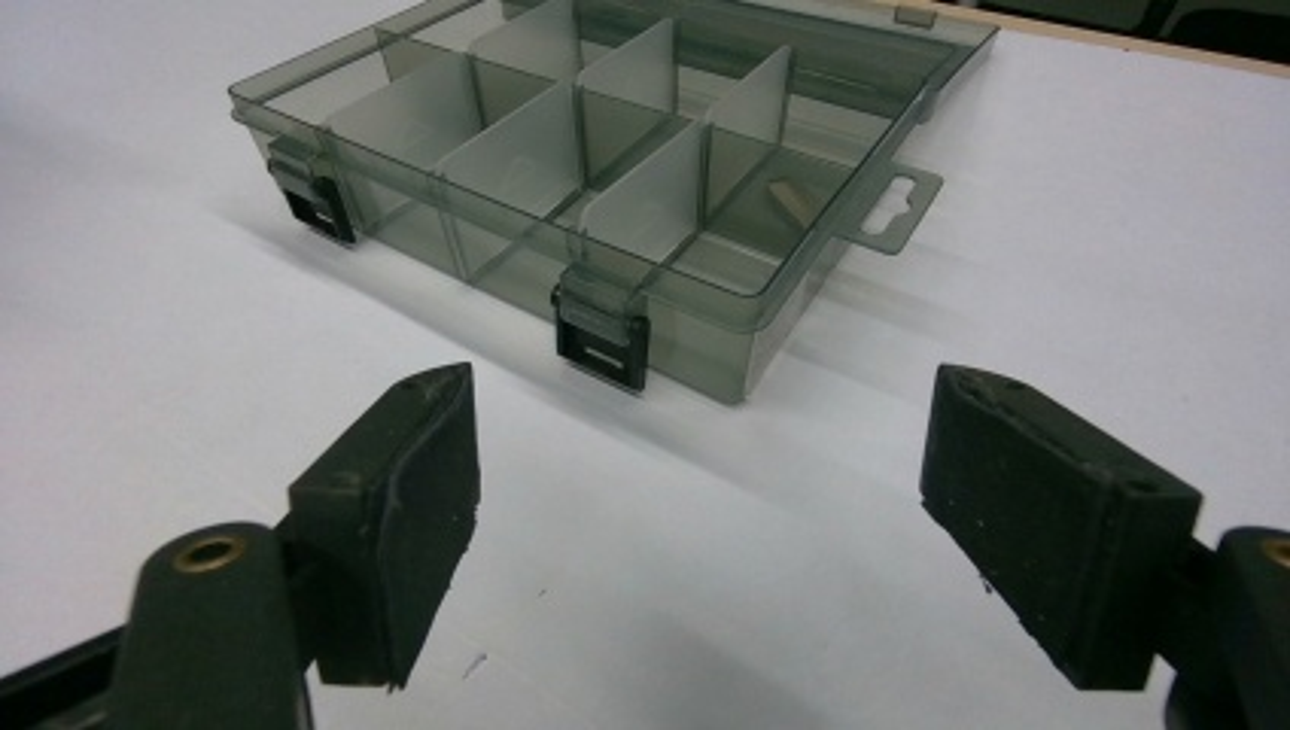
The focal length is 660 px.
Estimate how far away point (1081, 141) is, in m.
0.267
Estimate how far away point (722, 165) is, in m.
0.204
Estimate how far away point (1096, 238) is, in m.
0.226
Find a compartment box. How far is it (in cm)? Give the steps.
Position in the image: (616, 156)
Endpoints: (277, 184), (925, 208)
Apparent size = sqrt((925 - 277)^2 + (208 - 184)^2) = 648 px
Real size ≈ 20.1 cm
Distance from the camera = focal length * real size / apparent size = 660 * 20.1 / 648 = 20.5 cm
